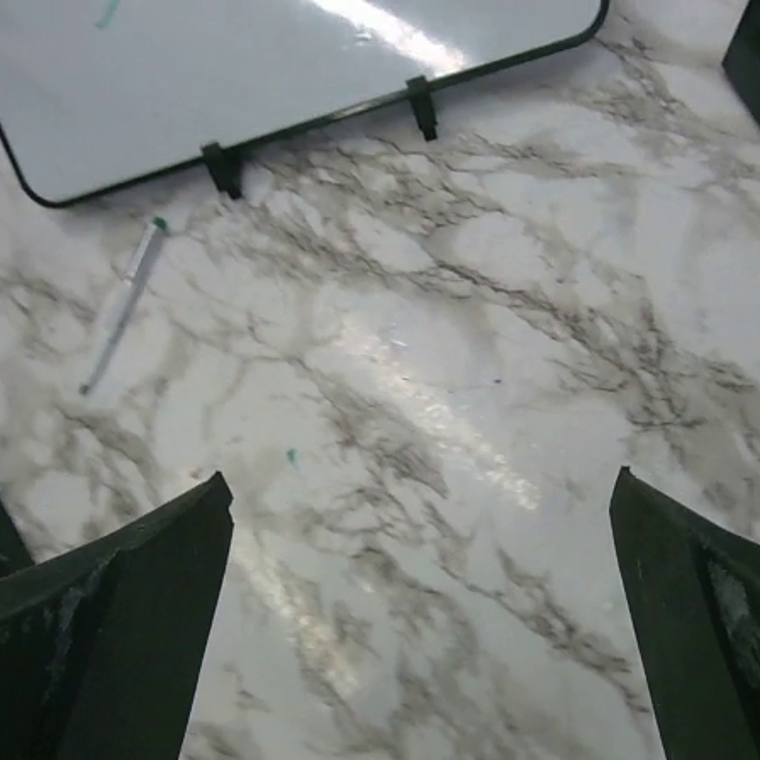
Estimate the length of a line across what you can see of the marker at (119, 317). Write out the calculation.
Real size ≈ 13.0 cm
Edge pixels: (92, 387), (160, 217)
Size in the image = √((160 - 92)² + (387 - 217)²) = 183 px
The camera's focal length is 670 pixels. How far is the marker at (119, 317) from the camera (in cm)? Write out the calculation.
Depth = focal length × real size / size in the image = 670 × 13.0 / 183 = 47.6 cm
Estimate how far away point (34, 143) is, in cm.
45.8
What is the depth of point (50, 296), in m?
0.477
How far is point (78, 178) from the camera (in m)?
0.463
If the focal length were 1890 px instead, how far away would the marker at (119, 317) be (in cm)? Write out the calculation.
Depth = focal length × real size / size in the image = 1890 × 13.0 / 183 = 134.3 cm
